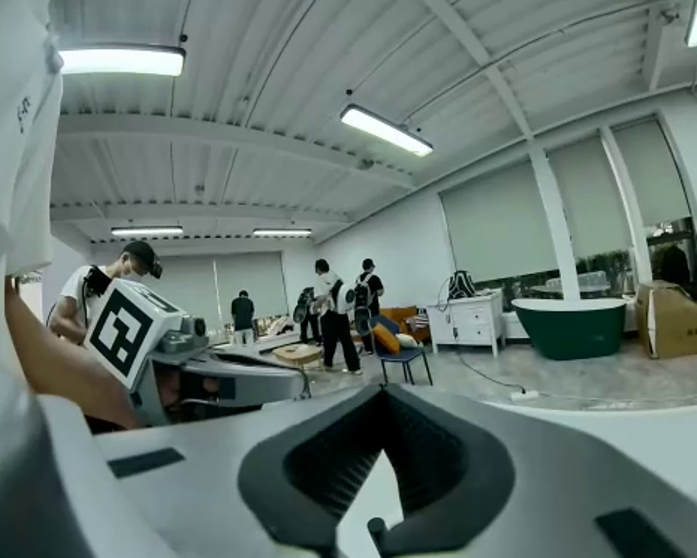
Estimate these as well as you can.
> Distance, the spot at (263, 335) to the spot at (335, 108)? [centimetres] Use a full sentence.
The spot at (335, 108) lies at a distance from the spot at (263, 335) of about 460.5 centimetres.
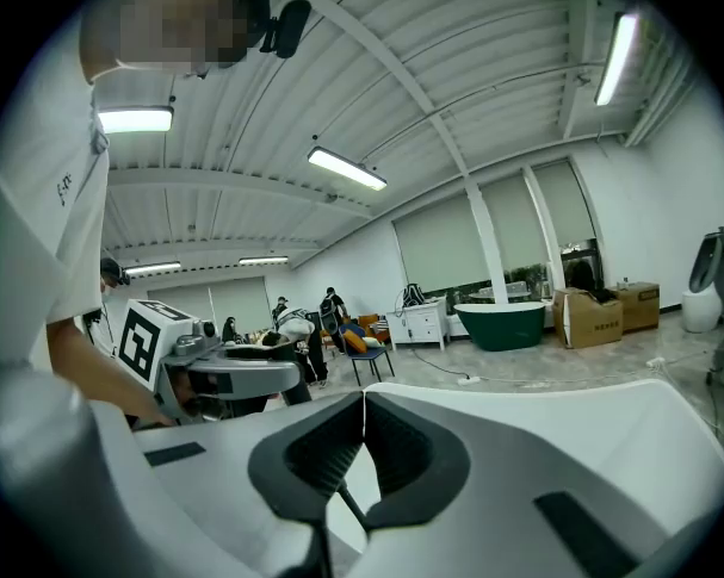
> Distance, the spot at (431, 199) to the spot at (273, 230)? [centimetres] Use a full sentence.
The spot at (273, 230) lies at a distance from the spot at (431, 199) of about 299.1 centimetres.
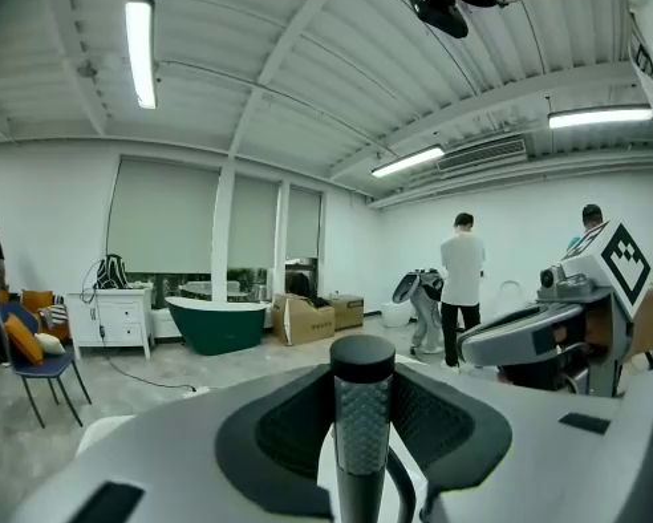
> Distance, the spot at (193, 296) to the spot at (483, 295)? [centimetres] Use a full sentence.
The spot at (483, 295) lies at a distance from the spot at (193, 296) of about 433.5 centimetres.
